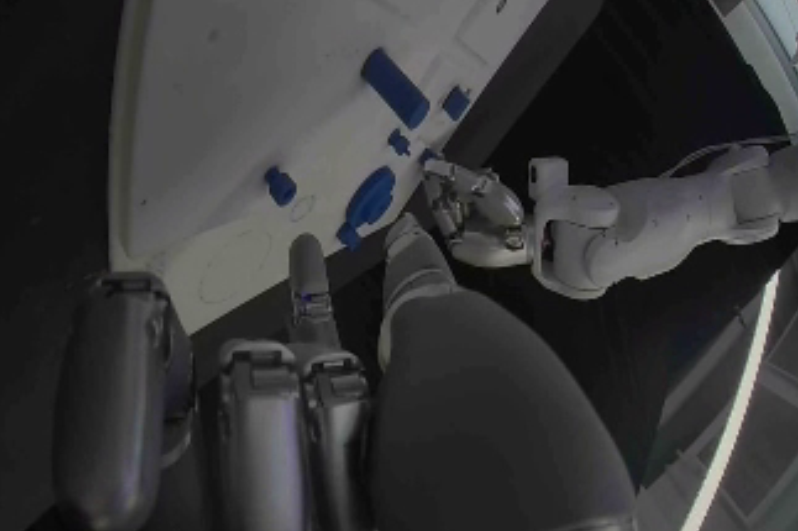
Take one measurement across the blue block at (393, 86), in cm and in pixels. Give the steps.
Physical size: about 3.9 cm
Edge pixels: (368, 58), (423, 119)
Apparent size = sqrt((423 - 368)^2 + (119 - 58)^2) = 82 px
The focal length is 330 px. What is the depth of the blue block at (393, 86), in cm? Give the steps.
Depth = focal length * physical size / apparent size = 330 * 3.9 / 82 = 15.7 cm
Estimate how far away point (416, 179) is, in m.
0.424
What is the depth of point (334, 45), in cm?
13.0
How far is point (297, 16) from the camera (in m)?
0.104
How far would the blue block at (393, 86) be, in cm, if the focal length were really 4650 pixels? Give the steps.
Depth = focal length * physical size / apparent size = 4650 * 3.9 / 82 = 221.2 cm
